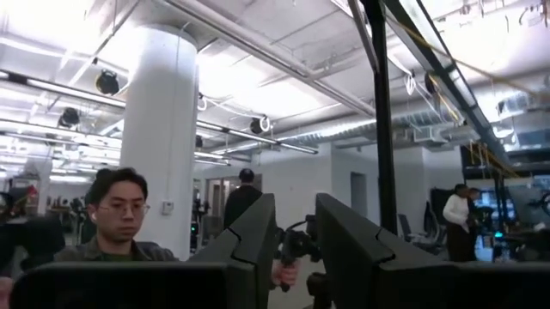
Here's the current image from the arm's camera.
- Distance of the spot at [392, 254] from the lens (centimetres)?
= 6.2
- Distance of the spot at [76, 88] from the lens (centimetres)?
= 371.9
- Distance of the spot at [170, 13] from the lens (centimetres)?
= 278.7
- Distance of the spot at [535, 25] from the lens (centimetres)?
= 287.7
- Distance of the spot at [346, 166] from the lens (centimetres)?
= 567.3
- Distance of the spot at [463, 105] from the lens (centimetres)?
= 345.4
